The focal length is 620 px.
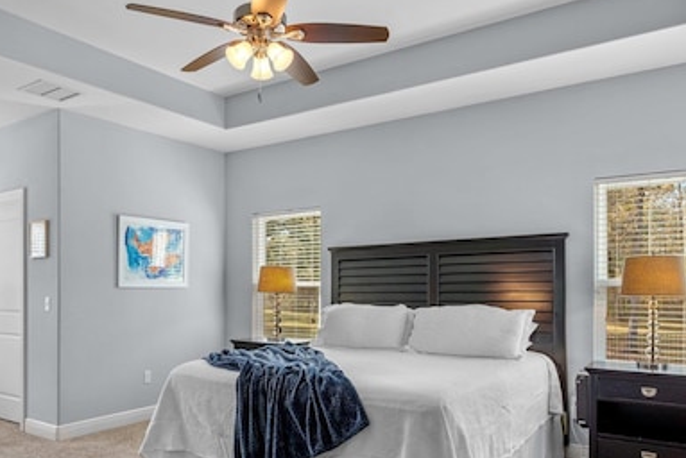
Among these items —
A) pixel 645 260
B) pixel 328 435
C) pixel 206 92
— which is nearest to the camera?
pixel 328 435

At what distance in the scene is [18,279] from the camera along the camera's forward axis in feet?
17.8

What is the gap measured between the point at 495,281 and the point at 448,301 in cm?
41

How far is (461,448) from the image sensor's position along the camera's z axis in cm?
274

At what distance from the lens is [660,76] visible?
4263mm

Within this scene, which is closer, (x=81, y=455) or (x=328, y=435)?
(x=328, y=435)

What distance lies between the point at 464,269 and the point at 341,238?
1289 millimetres

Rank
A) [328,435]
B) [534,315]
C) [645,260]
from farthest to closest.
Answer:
[534,315], [645,260], [328,435]

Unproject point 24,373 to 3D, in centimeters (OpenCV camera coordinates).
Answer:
(-271, 123, 513)

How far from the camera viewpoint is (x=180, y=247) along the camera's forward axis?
601 cm

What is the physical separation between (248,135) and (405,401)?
12.0 feet

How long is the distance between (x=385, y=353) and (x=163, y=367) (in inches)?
97.4

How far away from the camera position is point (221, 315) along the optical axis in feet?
21.2

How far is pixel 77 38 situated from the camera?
173 inches

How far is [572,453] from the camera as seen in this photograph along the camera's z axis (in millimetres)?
4279

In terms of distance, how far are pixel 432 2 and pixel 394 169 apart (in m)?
1.70

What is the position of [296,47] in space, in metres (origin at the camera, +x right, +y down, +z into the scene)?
(-0.34, -1.31, 4.61)

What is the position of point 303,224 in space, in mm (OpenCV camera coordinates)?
(-388, -34, 6046)

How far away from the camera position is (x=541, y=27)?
408cm

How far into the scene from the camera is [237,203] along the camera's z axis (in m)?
6.48

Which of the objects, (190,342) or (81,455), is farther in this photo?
(190,342)

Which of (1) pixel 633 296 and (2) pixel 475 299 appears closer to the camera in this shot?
(1) pixel 633 296

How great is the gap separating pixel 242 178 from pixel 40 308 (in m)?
2.35
